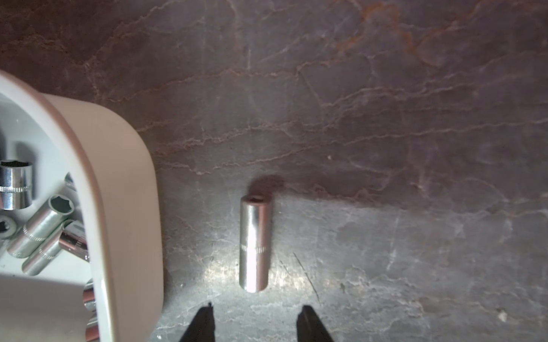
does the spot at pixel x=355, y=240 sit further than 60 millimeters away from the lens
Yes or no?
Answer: Yes.
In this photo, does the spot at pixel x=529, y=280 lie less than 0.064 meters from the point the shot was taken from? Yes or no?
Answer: No.
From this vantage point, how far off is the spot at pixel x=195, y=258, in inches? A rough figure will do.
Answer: 6 inches.
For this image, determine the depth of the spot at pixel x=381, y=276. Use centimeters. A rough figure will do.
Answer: 15 centimeters.
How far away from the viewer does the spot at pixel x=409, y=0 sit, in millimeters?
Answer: 125 millimeters.
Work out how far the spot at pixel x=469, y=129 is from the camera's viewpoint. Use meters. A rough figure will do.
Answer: 0.13 meters.
